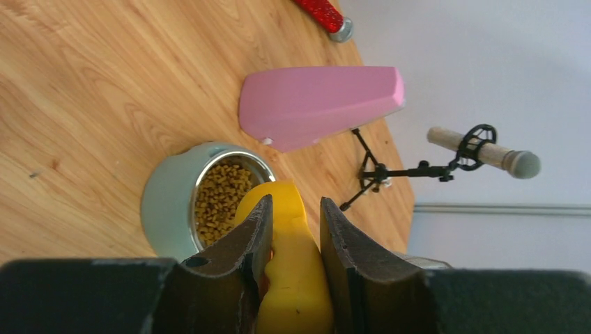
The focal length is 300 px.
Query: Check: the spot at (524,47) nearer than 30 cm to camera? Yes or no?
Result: No.
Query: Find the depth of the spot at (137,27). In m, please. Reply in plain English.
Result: The spot at (137,27) appears at a camera distance of 0.296 m.
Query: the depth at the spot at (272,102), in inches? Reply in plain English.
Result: Seen from the camera, the spot at (272,102) lies at a depth of 14.9 in.
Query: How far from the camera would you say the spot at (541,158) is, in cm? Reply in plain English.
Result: In this image, the depth of the spot at (541,158) is roughly 80.8 cm.
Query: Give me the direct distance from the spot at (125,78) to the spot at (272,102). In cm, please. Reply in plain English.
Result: A string stretched from the spot at (125,78) to the spot at (272,102) would measure 16.2 cm.
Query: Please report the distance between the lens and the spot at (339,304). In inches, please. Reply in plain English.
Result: Seen from the camera, the spot at (339,304) lies at a depth of 3.4 in.
